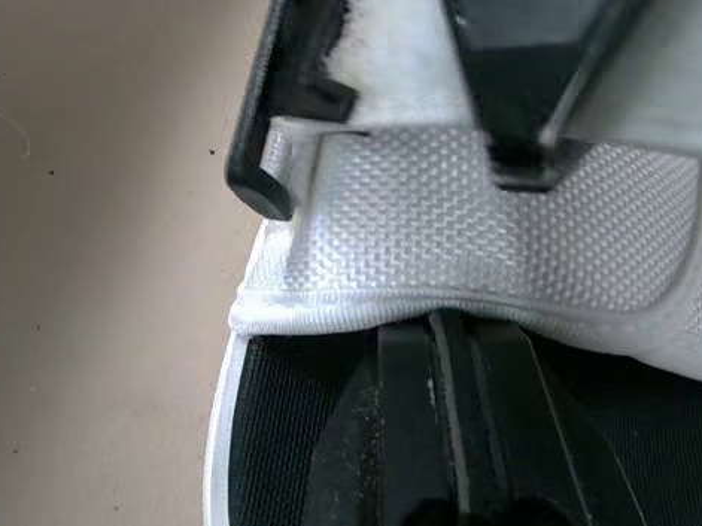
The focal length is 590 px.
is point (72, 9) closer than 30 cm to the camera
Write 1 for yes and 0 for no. 1
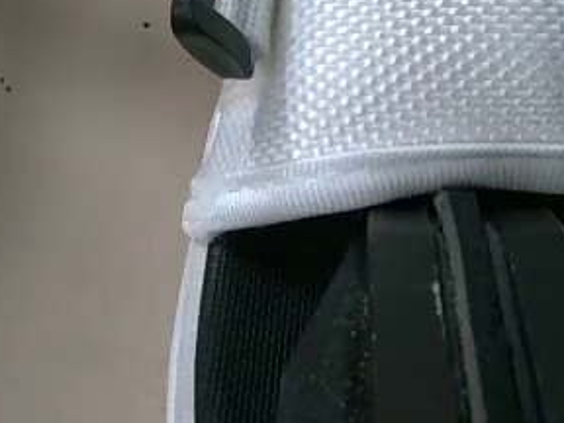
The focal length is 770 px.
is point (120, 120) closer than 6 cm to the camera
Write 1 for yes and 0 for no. 0
